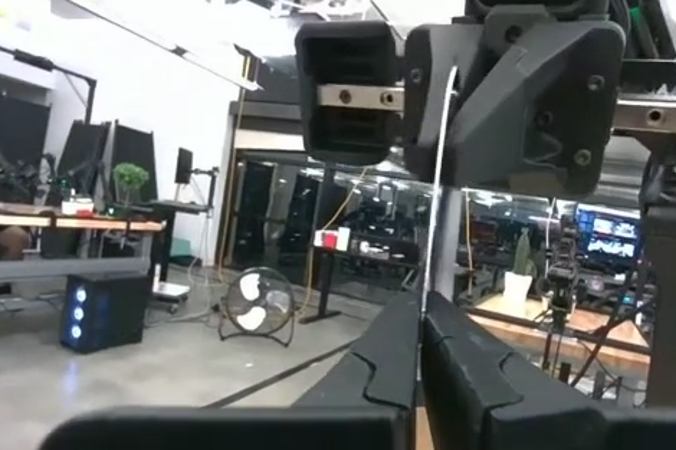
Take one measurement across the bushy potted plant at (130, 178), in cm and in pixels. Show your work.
Real span ≈ 32.3 cm
Edges: (130, 163), (130, 203)
Apparent span = 203 - 163 = 40 px
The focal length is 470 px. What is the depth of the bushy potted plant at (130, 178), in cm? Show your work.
Distance from the camera = focal length · real span / apparent span = 470 · 32.3 / 40 = 379.5 cm
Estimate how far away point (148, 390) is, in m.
3.024
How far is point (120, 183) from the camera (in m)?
3.682
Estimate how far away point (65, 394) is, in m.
2.809
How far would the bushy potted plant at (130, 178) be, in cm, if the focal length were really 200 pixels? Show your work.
Distance from the camera = focal length · real span / apparent span = 200 · 32.3 / 40 = 161.5 cm
